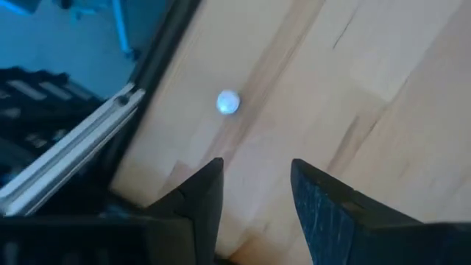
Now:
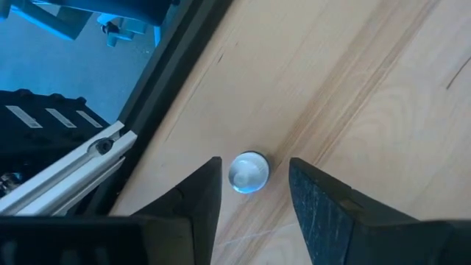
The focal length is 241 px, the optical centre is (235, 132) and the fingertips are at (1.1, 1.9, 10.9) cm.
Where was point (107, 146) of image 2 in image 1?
[123, 101]
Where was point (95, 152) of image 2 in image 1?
[116, 105]
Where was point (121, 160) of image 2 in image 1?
[135, 109]
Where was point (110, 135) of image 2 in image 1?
[124, 93]
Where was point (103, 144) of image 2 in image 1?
[120, 100]
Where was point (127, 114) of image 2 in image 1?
[135, 77]
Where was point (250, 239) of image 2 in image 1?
[227, 152]
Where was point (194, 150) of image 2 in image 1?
[188, 97]
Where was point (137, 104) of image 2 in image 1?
[142, 69]
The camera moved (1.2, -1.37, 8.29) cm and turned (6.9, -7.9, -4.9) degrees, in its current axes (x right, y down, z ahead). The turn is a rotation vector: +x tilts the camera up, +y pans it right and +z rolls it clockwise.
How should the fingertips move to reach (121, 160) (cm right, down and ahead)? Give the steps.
Same point in image 1: (135, 109)
Lens distortion: small
With the camera's turn undone = (135, 109) rotated by (-6.9, 7.9, 4.9) degrees = (173, 132)
Parallax in x = 173 - 121 = 52 px
Pixels from centre = 173 - 235 = -62 px
Depth = (focal length · move right - pixels from centre · move ahead) / parallax = (241 · 1.2 - (-62) · 8.29) / 52 = (289.2 - (-513.98)) / 52 = 803.18 / 52 = 15.4 cm
Right of the camera = (x - centre x) · depth / focal length = (121 - 235) · 15.4 / 241 = -7.3 cm
Down from the camera = (y - centre y) · depth / focal length = (160 - 132) · 15.4 / 241 = 1.8 cm
From the fingertips = (right, down, depth) - fingertips = (-7.3, 1.8, 15.4) - (1.1, 1.9, 10.9) = (-8.4, -0.1, 4.5) cm
If I closed now, would that point be between the fingertips? no
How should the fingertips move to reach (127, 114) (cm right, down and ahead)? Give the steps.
Same point in image 1: (135, 77)
Lens distortion: small
With the camera's turn undone = (135, 77) rotated by (-6.9, 7.9, 4.9) degrees = (177, 102)
Parallax in x = 177 - 127 = 50 px
Pixels from centre = 177 - 235 = -58 px
Depth = (focal length · move right - pixels from centre · move ahead) / parallax = (241 · 1.2 - (-58) · 8.29) / 50 = (289.2 - (-480.82)) / 50 = 770.02 / 50 = 15.4 cm
Right of the camera = (x - centre x) · depth / focal length = (127 - 235) · 15.4 / 241 = -6.9 cm
Down from the camera = (y - centre y) · depth / focal length = (114 - 132) · 15.4 / 241 = -1.2 cm
From the fingertips = (right, down, depth) - fingertips = (-6.9, -1.2, 15.4) - (1.1, 1.9, 10.9) = (-8.0, -3.1, 4.5) cm
If I closed now, would that point be between the fingertips? no
